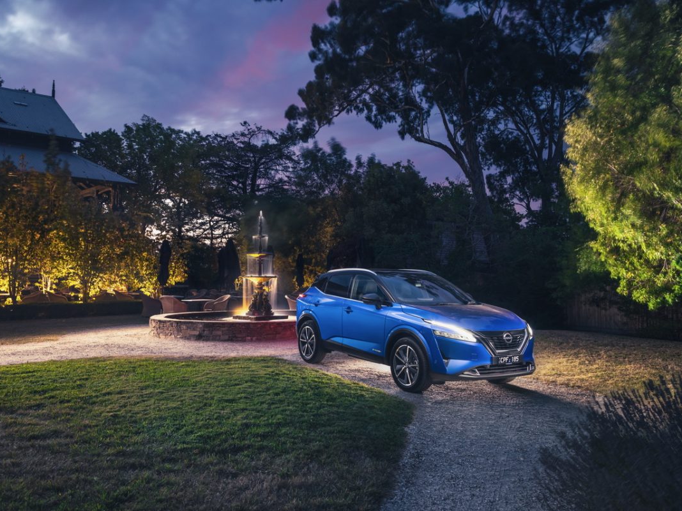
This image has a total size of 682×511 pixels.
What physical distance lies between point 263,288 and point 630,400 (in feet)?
43.1

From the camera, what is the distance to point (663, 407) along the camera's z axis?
3301 mm

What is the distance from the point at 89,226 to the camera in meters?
22.3

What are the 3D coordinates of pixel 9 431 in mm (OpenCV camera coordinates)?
(-3423, 1822, 5799)

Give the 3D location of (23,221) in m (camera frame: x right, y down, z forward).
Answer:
(-11.46, -1.24, 20.25)

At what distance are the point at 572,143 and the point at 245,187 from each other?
38.6 metres

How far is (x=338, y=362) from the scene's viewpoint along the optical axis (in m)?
11.0

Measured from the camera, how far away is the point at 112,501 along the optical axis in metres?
4.16

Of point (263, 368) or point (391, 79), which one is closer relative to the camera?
point (263, 368)

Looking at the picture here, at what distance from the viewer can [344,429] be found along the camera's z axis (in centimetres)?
615

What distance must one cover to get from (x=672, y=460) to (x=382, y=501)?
241cm

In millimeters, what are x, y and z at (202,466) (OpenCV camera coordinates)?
(-1221, 1852, 4968)

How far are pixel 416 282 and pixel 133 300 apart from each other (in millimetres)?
17086

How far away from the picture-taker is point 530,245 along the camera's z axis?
21.7 meters

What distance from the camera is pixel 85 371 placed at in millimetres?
9270

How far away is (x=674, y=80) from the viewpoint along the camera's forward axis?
922cm

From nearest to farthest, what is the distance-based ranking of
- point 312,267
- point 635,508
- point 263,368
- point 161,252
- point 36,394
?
point 635,508 → point 36,394 → point 263,368 → point 161,252 → point 312,267

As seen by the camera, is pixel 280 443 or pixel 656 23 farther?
pixel 656 23

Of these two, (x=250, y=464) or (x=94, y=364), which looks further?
(x=94, y=364)

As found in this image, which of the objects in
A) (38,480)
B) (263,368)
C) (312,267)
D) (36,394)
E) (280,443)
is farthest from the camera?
(312,267)

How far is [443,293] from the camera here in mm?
9520

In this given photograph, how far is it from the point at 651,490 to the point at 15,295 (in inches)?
883

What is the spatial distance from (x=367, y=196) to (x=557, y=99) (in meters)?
15.0
